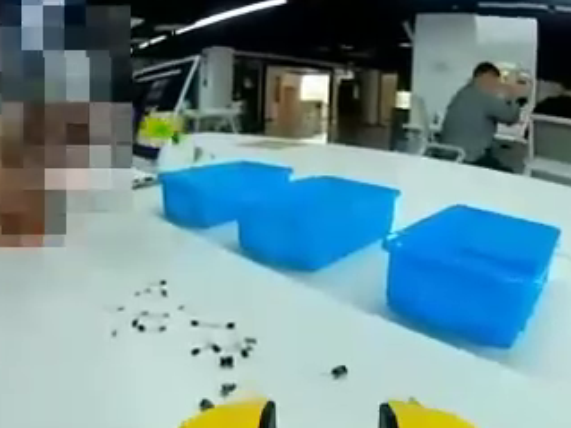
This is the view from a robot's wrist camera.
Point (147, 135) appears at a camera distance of 42.4cm.
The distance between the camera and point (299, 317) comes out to 27.4cm.
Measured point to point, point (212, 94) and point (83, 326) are 477.2cm apart.
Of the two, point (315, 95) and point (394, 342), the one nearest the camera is point (394, 342).
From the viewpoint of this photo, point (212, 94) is 466.0cm away.
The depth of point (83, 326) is 25.0cm.
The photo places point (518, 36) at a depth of 315.5cm.
